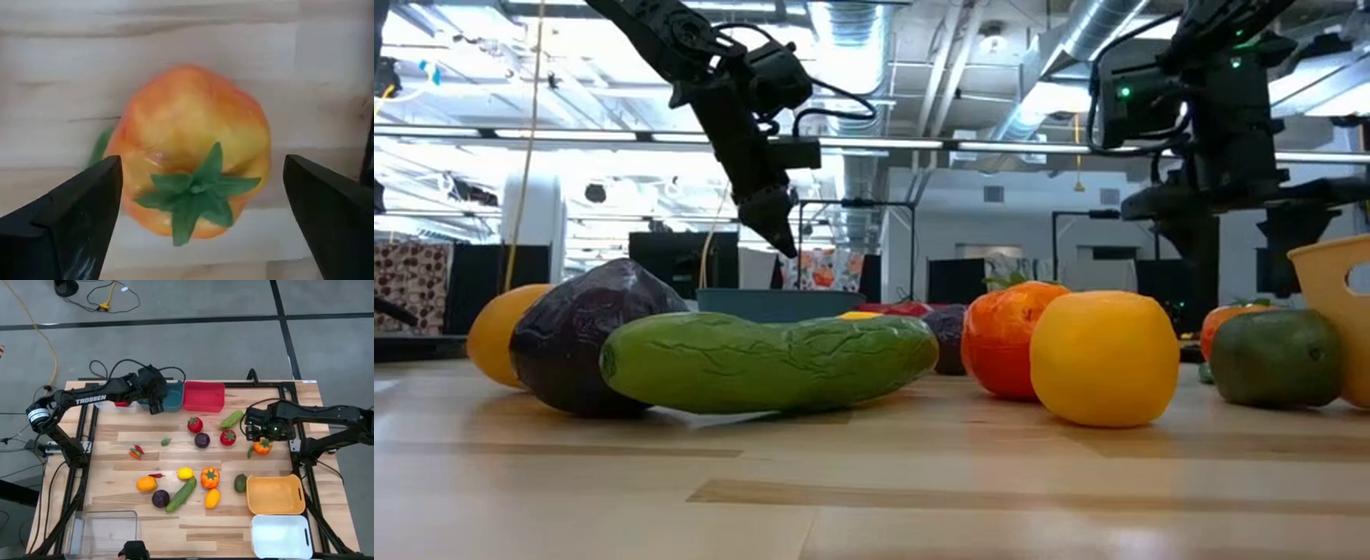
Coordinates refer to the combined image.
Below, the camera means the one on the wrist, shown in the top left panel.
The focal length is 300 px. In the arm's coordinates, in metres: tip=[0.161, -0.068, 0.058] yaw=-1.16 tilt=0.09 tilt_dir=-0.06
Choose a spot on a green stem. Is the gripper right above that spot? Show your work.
Green stem: at (196, 190)
Spot straight below the gripper: (204, 166)
Offset right in the picture: about -0.003 m
Offset up in the picture: about -0.010 m
Picture right, in the arm's axes = (cos(yaw), sin(yaw)) = (cos(-1.16), sin(-1.16)) = (0.399, -0.917)
Picture up, in the arm's axes = (-sin(yaw), cos(yaw)) = (0.917, 0.399)
Move = offset right * picture right + offset up * picture up = -0.003 * (0.399, -0.917) + (-0.010) * (0.917, 0.399) = (-0.010, -0.001) m
Target = tip + move = (0.161, -0.068) + (-0.010, -0.001) = (0.151, -0.069) m
Length of the move = sqrt((-0.010)^2 + (-0.001)^2) = 0.010 m
Lined up (within 0.02 m)? 0.010 < 0.02, so yes
